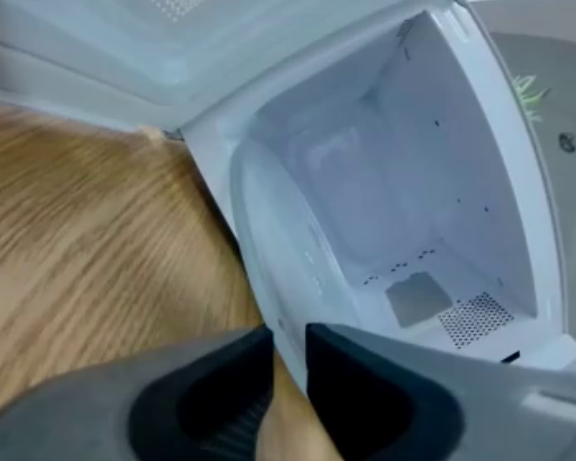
> How far does the camera sit from the point at (195, 321)?
13.7cm
> From this vantage point, how far off is the point at (292, 38)?
12.1cm
> From this vantage point, how far off is the point at (276, 22)?
10.6cm
